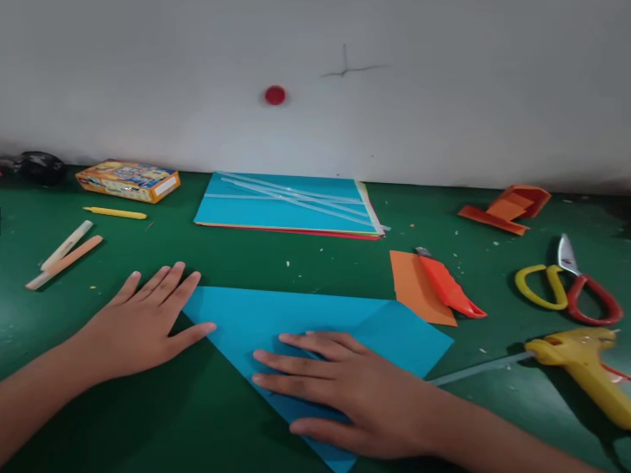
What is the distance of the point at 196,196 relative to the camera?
0.485 metres

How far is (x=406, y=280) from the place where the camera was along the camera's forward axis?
1.345ft

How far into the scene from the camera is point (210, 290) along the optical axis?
1.057 ft

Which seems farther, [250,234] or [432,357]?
[250,234]

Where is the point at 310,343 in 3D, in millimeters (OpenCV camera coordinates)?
(-6, 141, 273)

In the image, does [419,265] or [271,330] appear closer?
[271,330]

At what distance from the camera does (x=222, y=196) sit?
483 millimetres

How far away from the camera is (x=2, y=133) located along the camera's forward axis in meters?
0.458

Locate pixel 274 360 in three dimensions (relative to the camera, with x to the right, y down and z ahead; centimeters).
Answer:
(-4.0, 16.1, 26.0)

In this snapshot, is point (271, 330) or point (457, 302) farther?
point (457, 302)

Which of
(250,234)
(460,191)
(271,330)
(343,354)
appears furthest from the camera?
(460,191)

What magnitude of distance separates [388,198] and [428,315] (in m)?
0.319

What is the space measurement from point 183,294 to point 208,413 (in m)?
0.155

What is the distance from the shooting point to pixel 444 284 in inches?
15.44

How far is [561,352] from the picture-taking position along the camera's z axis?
0.341 m

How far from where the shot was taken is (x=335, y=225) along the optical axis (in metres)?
0.477

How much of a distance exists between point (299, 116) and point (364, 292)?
0.465m

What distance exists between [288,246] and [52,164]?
0.460m

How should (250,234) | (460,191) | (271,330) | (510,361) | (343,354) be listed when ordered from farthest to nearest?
(460,191) → (250,234) → (510,361) → (271,330) → (343,354)

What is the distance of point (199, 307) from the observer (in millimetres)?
302

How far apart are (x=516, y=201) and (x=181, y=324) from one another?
58.5cm

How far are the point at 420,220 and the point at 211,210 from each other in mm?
368

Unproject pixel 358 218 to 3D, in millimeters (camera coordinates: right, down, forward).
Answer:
(69, -40, 499)
